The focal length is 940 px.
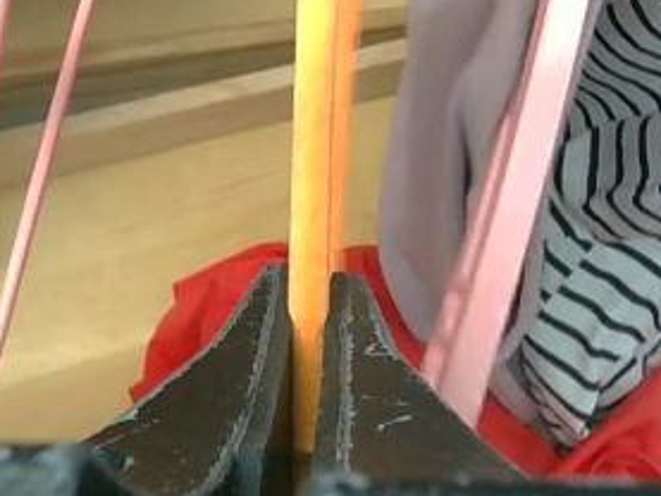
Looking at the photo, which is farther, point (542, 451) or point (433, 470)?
point (542, 451)

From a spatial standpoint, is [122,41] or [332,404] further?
[122,41]

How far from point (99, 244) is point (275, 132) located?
14.2 cm

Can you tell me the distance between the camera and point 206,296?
536mm

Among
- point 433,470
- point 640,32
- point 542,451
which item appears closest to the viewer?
point 433,470

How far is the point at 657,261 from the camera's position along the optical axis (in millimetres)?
482

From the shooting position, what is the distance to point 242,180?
63.2 cm

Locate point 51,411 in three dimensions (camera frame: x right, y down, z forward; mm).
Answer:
(-165, 96, 565)

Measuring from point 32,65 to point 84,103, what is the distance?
0.145 feet

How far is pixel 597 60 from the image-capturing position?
1.429 ft

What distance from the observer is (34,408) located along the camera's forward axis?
1.850 ft

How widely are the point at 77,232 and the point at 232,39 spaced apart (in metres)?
0.16

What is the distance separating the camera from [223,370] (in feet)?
0.33

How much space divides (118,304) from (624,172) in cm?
32.1

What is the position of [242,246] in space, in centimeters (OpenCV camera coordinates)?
(-5.7, -0.1, 61.6)

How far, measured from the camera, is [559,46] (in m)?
0.17

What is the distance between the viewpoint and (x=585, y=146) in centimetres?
47.4

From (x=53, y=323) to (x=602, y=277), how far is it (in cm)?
32.8

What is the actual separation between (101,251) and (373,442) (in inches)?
21.30

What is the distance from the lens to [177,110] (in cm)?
59.7

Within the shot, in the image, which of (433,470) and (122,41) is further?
(122,41)

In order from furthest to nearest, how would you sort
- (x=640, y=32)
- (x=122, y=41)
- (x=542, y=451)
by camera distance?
(x=122, y=41) > (x=542, y=451) > (x=640, y=32)

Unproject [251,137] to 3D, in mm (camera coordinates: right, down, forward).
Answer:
(-54, -77, 644)
